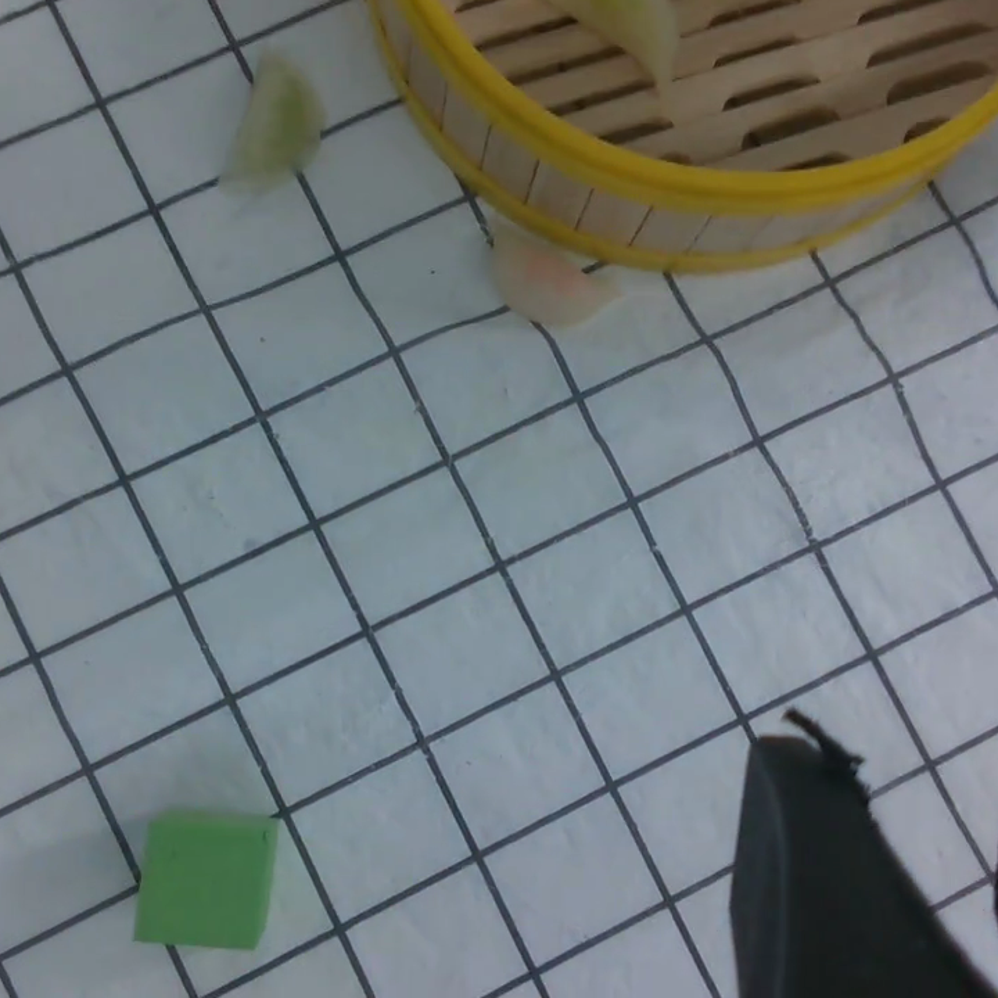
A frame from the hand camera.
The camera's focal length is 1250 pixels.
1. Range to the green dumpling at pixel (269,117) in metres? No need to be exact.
0.42 meters
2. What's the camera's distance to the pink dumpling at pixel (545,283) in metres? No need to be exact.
0.41 meters
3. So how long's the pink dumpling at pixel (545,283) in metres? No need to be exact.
0.04 meters
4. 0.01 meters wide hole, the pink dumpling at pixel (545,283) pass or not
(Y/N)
N
